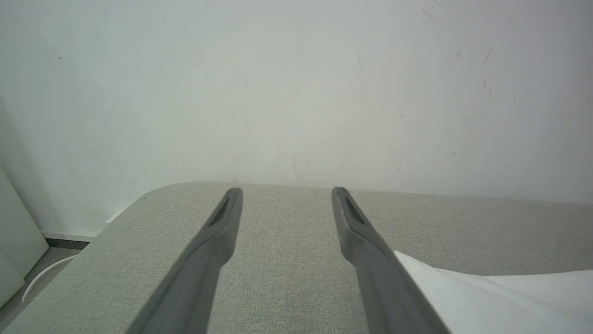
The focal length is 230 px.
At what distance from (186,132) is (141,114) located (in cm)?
10.5

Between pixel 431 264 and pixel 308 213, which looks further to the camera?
pixel 308 213

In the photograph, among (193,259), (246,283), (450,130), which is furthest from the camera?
(450,130)

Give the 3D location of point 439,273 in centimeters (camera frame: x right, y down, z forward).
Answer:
(16.3, 12.7, 24.9)

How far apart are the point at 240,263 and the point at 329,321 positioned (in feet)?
0.379

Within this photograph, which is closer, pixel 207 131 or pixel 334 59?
pixel 334 59

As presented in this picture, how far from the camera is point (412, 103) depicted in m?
0.494

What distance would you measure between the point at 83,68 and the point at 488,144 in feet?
3.071

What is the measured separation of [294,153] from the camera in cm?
55.3

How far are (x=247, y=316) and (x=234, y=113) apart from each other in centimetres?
40.0

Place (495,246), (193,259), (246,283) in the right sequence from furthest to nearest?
(495,246), (246,283), (193,259)

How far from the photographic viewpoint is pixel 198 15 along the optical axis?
1.381 ft

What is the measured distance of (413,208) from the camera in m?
0.375

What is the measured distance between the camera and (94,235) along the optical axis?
68.3 centimetres

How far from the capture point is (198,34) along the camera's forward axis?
1.430 feet

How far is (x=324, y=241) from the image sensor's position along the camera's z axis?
295 millimetres

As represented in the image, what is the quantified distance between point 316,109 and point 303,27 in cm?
16.2

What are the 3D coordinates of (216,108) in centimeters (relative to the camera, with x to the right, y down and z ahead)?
(-17.5, -11.5, 50.3)

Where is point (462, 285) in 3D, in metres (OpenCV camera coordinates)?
(0.178, 0.133, 0.234)

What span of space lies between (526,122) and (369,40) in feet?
1.423

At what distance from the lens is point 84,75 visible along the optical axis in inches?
18.42

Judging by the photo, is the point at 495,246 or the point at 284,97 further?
the point at 284,97

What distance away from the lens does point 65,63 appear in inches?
17.96
